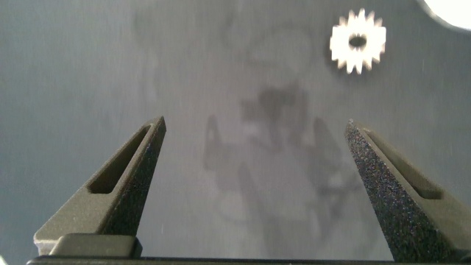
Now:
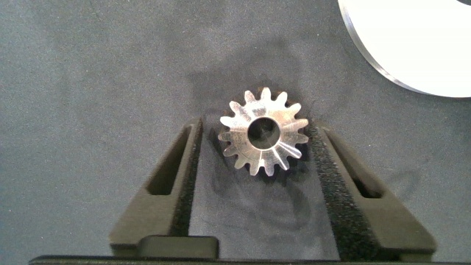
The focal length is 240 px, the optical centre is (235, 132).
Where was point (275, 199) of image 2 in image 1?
[353, 103]
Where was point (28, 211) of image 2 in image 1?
[191, 101]
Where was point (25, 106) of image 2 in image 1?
[202, 33]
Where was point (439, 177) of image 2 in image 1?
out of view
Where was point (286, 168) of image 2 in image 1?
[368, 67]
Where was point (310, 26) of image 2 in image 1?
out of view
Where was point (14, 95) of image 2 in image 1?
[198, 26]
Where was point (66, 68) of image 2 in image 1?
[231, 10]
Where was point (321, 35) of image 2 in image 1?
out of view
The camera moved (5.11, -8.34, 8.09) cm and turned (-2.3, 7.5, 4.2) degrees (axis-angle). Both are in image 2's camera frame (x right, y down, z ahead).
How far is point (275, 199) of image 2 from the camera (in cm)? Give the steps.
Match in image 1: (353, 103)
Lens distortion: small
With the camera's turn undone = (353, 103) rotated by (2.3, -7.5, -4.2) degrees = (314, 88)
Disparity in y = 88 - 199 = -111 px
Pixels from centre = 88 - 132 = -44 px
Depth = (focal length * move down - pixels from centre * move ahead) / disparity = (240 * (-8.34) - (-44) * 8.09) / (-111) = (-2001.6 - (-355.96)) / (-111) = -1645.64 / (-111) = 14.8 cm
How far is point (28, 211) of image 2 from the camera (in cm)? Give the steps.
Match in image 1: (191, 101)
Lens distortion: small
With the camera's turn undone = (191, 101) rotated by (2.3, -7.5, -4.2) degrees = (155, 95)
Disparity in x = 155 - 28 = 127 px
Pixels from centre = 155 - 235 = -80 px
Depth = (focal length * move right - pixels from centre * move ahead) / disparity = (240 * 5.11 - (-80) * 8.09) / 127 = (1226.4 - (-647.2)) / 127 = 1873.6 / 127 = 14.8 cm
